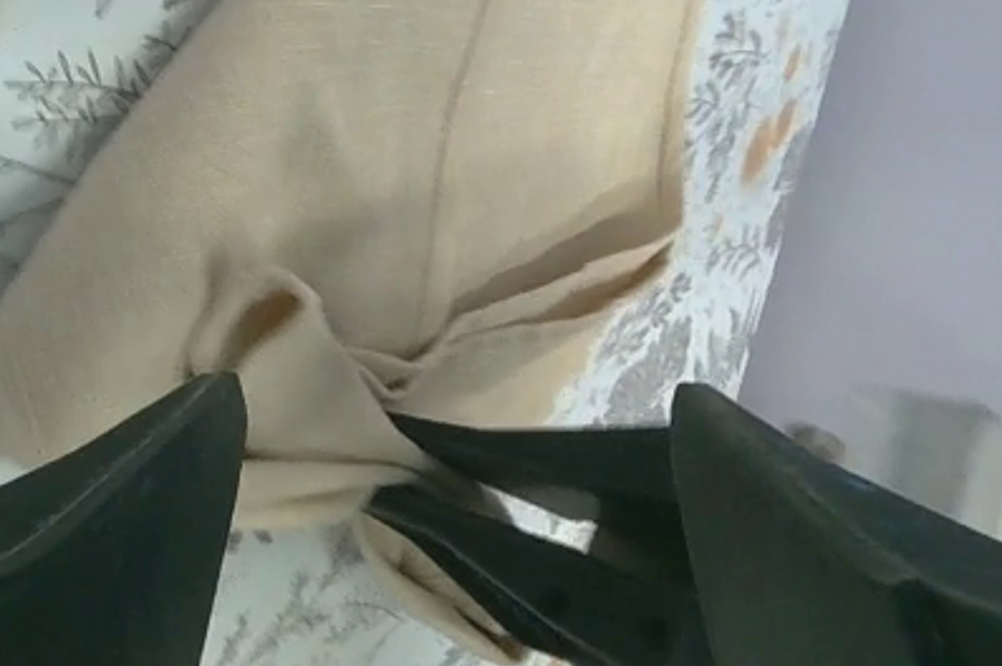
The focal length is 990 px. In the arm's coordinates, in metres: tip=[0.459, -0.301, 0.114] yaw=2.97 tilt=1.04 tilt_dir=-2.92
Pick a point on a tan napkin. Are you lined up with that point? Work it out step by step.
Tan napkin: at (389, 190)
Going straight down, the gripper lands at: (104, 260)
Gap right in the picture ≈ 0.092 m
Gap up in the picture ≈ -0.024 m (measured in the arm's xy plane; from this camera angle, the point appears above the landing spot)
Picture right, in the arm's axes = (cos(yaw), sin(yaw)) = (cos(2.97), sin(2.97)) = (-0.985, 0.171)
Picture up, in the arm's axes = (-sin(yaw), cos(yaw)) = (-0.171, -0.985)
Move = gap right * picture right + gap up * picture up = 0.092 * (-0.985, 0.171) + (-0.024) * (-0.171, -0.985) = (-0.087, 0.039) m
New position = tip + move = (0.459, -0.301) + (-0.087, 0.039) = (0.372, -0.262) m
Distance to move = sqrt((-0.087)^2 + 0.039^2) = 0.095 m
Lined up (within 0.02 m)? 0.095 >= 0.02, so no
